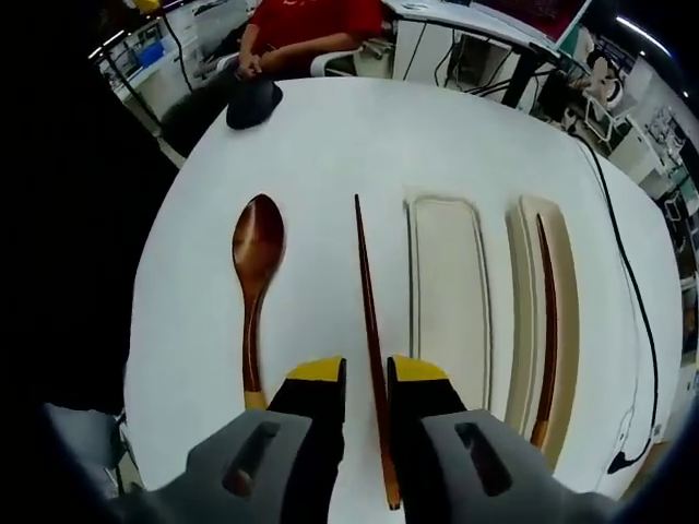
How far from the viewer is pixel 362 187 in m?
0.174

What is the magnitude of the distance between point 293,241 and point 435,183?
0.393 feet

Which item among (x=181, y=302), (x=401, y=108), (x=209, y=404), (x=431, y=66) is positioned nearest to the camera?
(x=209, y=404)

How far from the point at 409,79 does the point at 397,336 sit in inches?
77.32

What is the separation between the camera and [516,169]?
189 millimetres

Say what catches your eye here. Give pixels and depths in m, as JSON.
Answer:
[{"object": "cutlery case", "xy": [448, 294], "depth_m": 0.141}]

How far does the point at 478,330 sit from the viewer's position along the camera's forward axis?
0.131 meters

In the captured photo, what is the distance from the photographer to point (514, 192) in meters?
0.177

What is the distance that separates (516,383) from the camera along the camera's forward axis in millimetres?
112

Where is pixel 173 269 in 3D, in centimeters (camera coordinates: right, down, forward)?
(-15.9, 1.2, 14.6)

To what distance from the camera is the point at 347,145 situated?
0.633 ft

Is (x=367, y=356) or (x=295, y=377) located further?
(x=367, y=356)

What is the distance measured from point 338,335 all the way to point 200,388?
11.1 cm

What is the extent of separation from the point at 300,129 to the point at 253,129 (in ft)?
0.194

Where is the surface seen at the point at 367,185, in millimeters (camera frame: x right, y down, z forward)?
(4, -54, 175)

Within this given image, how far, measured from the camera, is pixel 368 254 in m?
0.152

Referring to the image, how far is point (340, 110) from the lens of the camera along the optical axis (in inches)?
8.53

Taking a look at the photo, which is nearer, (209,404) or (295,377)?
(295,377)
